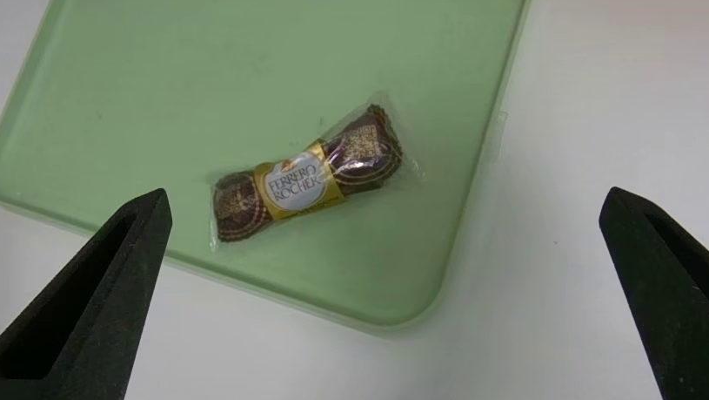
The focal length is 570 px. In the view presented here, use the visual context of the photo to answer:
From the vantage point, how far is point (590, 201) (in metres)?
0.30

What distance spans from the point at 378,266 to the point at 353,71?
0.423ft

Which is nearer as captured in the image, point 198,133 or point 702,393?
point 702,393

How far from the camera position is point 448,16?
1.175 feet

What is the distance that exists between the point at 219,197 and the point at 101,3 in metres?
0.24

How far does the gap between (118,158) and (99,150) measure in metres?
0.02

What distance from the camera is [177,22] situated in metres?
0.43

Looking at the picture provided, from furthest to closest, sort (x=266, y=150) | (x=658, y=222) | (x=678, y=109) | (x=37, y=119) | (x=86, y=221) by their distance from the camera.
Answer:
(x=37, y=119) > (x=86, y=221) > (x=266, y=150) > (x=678, y=109) > (x=658, y=222)

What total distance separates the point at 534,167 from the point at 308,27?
180 millimetres

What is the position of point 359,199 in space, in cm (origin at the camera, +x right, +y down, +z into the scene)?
(0.3, 0.0, 33.8)

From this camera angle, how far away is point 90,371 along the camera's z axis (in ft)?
0.25

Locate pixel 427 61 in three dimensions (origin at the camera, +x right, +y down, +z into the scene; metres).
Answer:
(0.044, -0.084, 0.353)

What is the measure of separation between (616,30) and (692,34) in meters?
0.04

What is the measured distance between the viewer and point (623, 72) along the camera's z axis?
1.037 ft

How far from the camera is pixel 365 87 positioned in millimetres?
361

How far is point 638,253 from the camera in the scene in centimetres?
10.4

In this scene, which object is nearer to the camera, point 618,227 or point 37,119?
point 618,227

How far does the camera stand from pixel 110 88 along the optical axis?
43.3 centimetres

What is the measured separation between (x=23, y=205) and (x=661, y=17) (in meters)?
0.45

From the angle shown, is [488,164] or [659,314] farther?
[488,164]

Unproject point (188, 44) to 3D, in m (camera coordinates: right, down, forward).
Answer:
(-0.123, -0.115, 0.420)

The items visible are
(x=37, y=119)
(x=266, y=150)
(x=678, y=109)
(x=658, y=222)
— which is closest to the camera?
(x=658, y=222)

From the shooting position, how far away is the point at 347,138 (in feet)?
1.03
